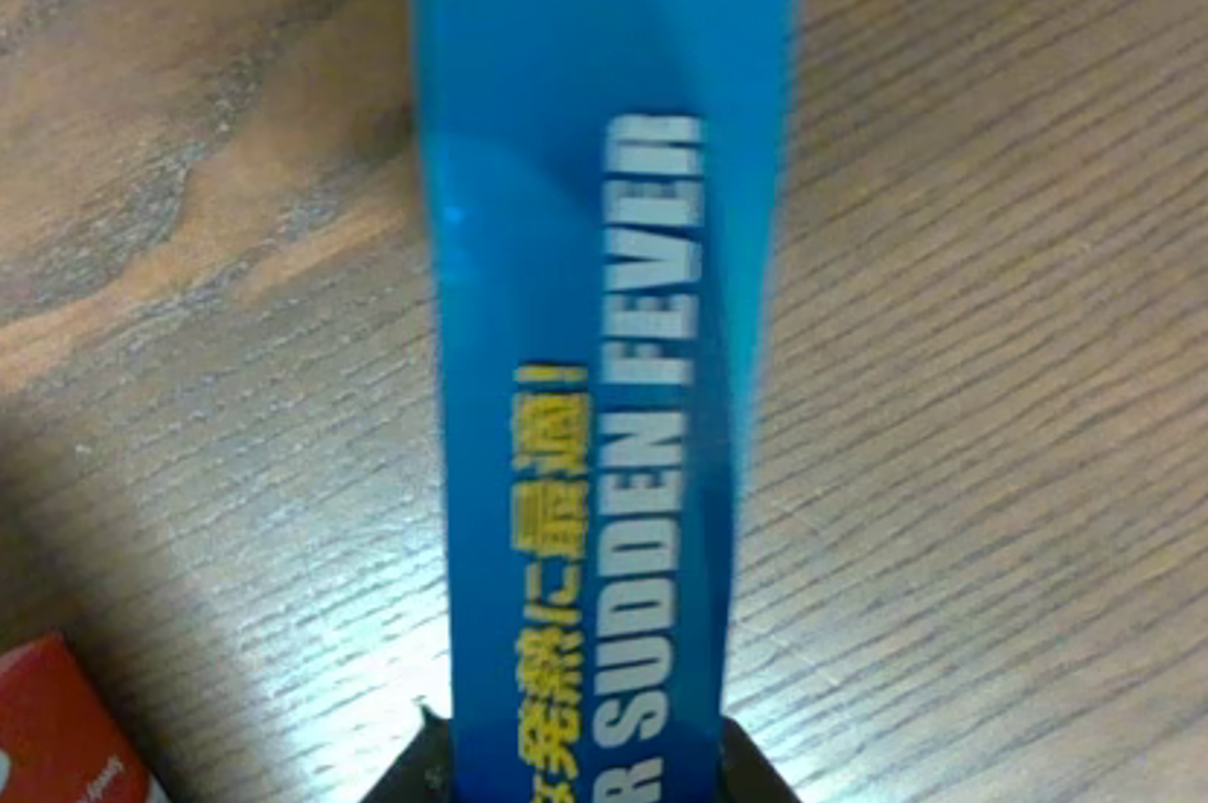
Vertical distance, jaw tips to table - 84 mm.
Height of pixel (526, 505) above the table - 104 mm.
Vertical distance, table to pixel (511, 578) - 104 mm.
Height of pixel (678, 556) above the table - 103 mm.
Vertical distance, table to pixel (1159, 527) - 0 mm.
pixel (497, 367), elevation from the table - 104 mm.
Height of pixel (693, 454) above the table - 103 mm.
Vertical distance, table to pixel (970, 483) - 0 mm.
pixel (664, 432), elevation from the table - 103 mm.
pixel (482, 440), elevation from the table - 104 mm.
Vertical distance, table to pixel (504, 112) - 103 mm.
